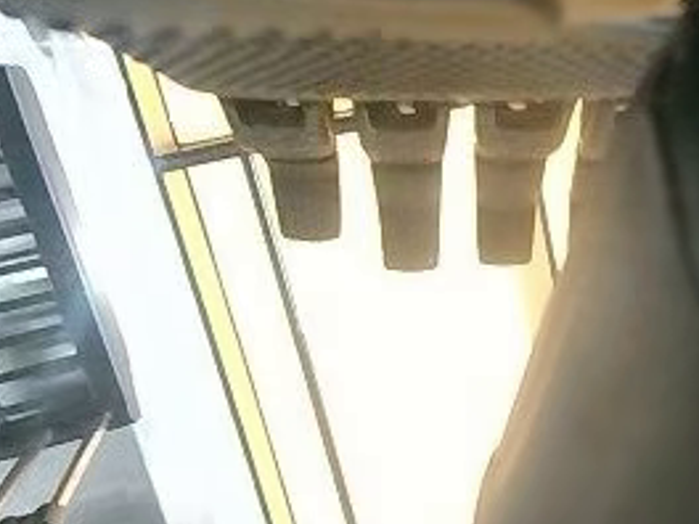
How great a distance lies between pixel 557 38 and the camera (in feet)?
0.220

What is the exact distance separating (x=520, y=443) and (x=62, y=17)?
5.1 centimetres

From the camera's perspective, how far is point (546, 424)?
0.065 metres

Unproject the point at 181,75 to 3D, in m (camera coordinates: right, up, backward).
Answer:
(-0.016, 0.018, -0.088)

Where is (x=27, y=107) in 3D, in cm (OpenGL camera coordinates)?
(-17.5, 8.4, -50.7)

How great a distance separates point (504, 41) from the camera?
0.222 ft

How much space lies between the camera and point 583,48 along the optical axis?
0.071 meters

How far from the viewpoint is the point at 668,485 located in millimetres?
56

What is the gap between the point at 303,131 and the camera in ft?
0.377

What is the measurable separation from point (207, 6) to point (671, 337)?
43 millimetres

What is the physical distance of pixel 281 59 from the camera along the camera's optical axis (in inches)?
3.20

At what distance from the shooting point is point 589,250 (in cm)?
6.1

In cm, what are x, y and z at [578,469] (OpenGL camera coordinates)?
(1.8, -1.7, -6.1)

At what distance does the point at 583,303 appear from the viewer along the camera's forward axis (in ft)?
0.200
